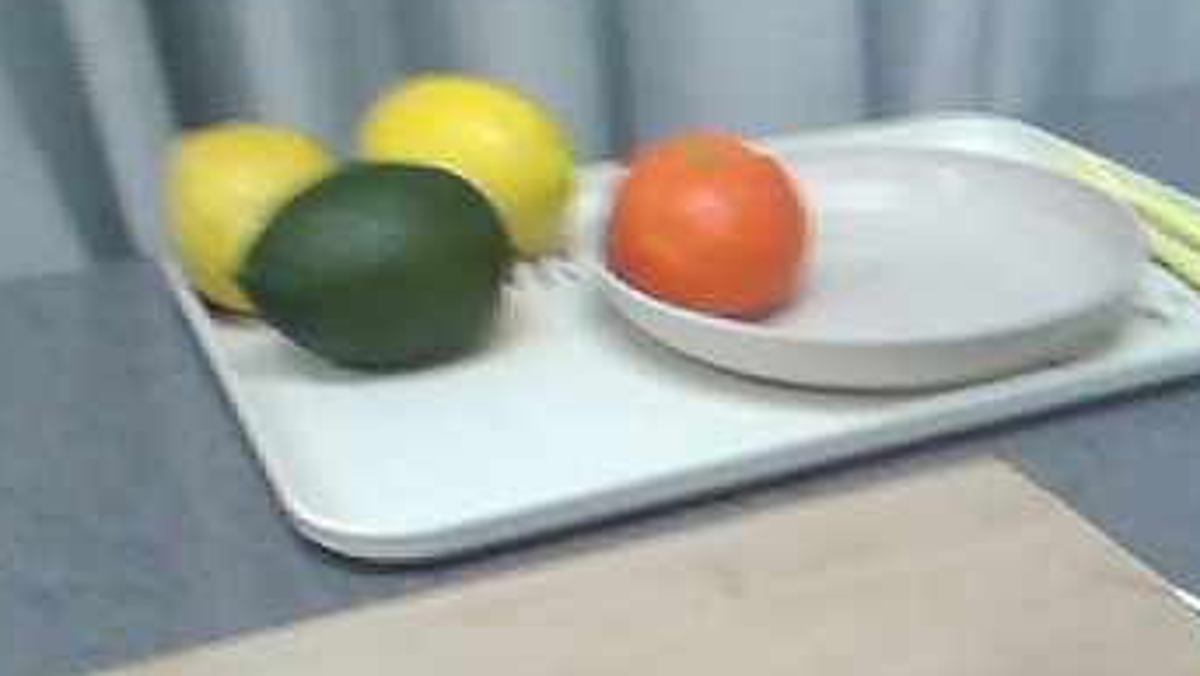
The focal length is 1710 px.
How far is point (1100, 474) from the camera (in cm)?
50.7
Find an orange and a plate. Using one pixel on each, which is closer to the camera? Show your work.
Orange: at (708, 215), depth ≈ 56.6 cm
Plate: at (963, 267), depth ≈ 65.3 cm
Comparison: 56.6 < 65.3
Answer: orange
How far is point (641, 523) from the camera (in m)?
0.482
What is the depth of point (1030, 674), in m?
0.386
